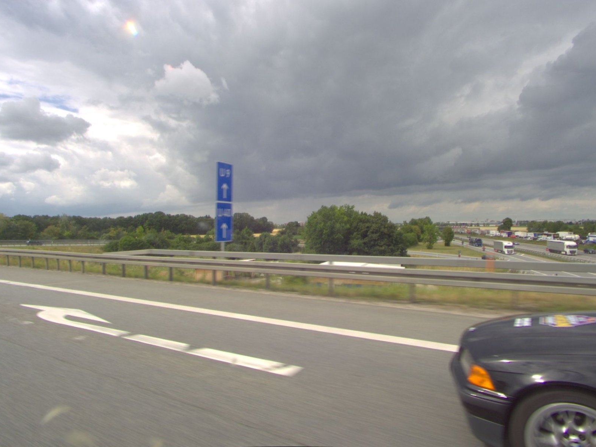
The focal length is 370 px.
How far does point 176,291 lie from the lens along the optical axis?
9341 millimetres

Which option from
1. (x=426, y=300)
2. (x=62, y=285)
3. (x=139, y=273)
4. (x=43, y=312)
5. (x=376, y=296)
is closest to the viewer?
(x=43, y=312)

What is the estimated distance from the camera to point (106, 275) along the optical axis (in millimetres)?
13341

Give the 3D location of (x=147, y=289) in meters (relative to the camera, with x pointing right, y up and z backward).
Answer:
(-4.01, -1.67, -9.59)

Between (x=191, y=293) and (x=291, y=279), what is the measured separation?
475cm

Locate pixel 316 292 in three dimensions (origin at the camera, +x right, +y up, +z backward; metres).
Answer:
(0.48, -1.74, -9.56)

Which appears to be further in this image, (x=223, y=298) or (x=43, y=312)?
(x=223, y=298)

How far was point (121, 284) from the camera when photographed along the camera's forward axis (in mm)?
10443

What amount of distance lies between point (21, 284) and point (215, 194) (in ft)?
20.3

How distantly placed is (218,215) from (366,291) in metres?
5.30

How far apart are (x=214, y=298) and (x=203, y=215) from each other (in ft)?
14.2

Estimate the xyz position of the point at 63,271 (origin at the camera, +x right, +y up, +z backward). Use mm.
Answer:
(-9403, -1858, -14418)

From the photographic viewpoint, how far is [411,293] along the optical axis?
26.9 feet

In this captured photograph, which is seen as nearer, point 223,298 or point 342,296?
point 223,298

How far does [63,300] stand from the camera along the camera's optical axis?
312 inches

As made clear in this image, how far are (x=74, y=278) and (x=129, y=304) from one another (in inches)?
232

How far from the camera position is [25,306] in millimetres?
7235

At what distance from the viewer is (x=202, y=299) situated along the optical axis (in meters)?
8.14

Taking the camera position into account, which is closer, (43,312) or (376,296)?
(43,312)

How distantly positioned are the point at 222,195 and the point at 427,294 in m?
6.87

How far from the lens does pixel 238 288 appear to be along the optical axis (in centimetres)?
1034

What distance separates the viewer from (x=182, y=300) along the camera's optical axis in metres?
8.00

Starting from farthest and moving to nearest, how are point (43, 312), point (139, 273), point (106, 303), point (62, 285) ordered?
point (139, 273), point (62, 285), point (106, 303), point (43, 312)
